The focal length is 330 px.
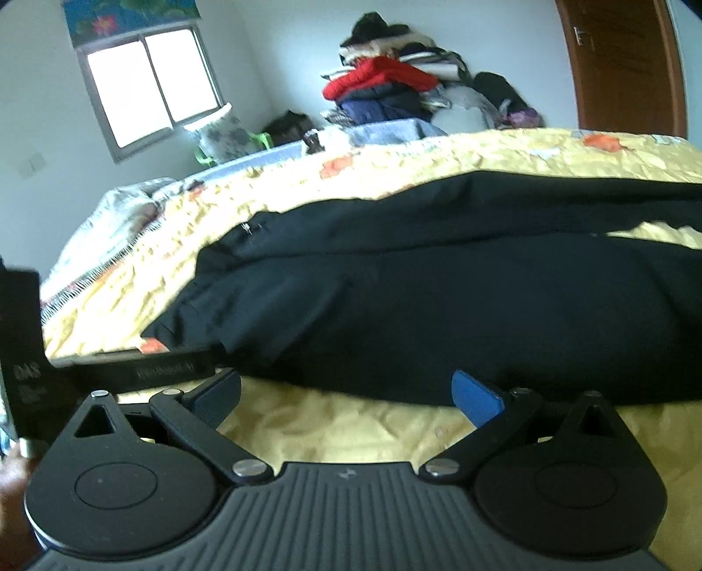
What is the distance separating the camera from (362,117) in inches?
65.77

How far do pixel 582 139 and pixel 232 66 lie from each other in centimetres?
295.8

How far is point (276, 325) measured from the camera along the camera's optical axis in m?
0.257

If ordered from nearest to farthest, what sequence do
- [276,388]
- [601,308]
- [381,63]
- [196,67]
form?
[601,308] < [276,388] < [381,63] < [196,67]

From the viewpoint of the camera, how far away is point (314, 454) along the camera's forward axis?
16.7cm

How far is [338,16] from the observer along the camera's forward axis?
1909 mm

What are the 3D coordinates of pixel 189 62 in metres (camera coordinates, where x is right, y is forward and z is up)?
(-1.304, 1.970, 1.942)

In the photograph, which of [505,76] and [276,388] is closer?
[276,388]

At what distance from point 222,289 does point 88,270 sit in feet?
2.818

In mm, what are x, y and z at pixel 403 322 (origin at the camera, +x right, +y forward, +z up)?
(38, 213, -17)

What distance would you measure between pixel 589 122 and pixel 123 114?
10.799 ft

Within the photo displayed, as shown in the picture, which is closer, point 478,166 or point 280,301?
point 280,301

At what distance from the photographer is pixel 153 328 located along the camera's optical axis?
1.111ft

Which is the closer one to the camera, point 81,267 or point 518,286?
point 518,286

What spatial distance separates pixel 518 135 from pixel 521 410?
0.669 m

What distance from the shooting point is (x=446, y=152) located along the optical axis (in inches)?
22.16

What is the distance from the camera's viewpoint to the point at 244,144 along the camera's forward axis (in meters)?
2.183

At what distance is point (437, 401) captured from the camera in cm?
17.1

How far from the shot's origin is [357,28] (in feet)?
5.370

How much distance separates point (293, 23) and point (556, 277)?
306.2 cm

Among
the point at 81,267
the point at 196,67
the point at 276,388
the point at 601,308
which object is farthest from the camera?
the point at 196,67

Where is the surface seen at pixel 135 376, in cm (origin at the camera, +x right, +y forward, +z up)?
(-11.1, 14.2, -4.2)

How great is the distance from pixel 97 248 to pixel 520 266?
48.64 inches
